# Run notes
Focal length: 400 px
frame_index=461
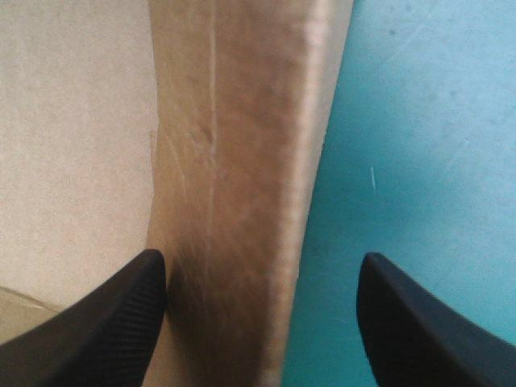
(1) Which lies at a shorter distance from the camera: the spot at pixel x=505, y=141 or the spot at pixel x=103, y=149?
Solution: spot at pixel x=505, y=141
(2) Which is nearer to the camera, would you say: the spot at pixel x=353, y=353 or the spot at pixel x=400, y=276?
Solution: spot at pixel x=400, y=276
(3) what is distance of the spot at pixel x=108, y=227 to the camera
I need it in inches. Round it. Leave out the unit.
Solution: 8
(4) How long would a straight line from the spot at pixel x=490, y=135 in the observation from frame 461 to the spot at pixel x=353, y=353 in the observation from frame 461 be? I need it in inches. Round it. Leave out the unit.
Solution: 4
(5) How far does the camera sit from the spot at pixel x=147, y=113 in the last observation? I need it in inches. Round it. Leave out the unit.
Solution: 7
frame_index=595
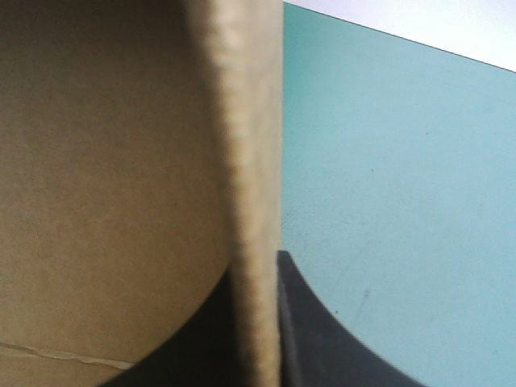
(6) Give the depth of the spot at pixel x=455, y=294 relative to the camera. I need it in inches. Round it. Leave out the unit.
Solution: 17
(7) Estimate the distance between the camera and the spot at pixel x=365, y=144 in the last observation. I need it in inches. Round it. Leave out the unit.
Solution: 20
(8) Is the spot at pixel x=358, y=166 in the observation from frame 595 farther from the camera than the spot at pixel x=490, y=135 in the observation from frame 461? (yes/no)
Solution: yes
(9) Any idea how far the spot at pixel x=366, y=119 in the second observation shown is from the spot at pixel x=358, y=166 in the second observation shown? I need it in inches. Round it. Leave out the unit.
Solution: 3
